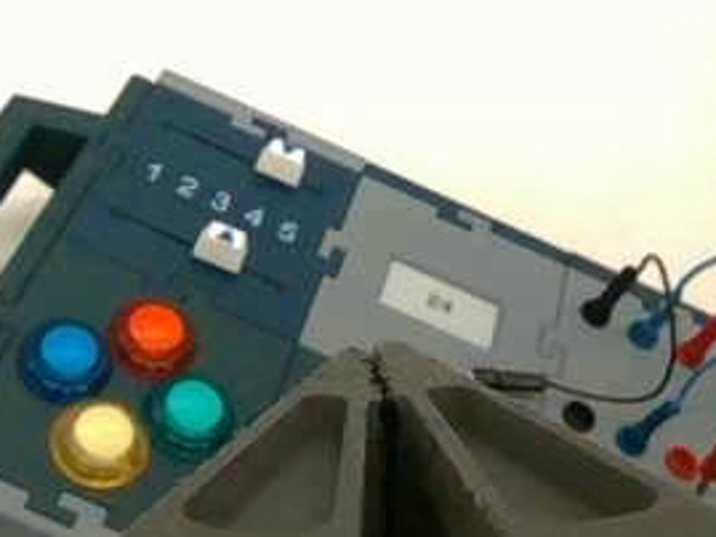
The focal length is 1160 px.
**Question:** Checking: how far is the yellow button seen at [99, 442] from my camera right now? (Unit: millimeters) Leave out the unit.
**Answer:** 379

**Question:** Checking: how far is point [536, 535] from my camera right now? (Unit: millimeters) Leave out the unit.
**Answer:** 87

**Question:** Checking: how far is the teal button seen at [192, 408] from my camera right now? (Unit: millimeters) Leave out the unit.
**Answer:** 400

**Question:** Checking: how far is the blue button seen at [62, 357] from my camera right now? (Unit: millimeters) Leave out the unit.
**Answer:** 393

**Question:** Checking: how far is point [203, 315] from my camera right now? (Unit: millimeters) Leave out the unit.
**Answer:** 435

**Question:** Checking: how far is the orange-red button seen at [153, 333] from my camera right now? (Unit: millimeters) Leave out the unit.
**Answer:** 411

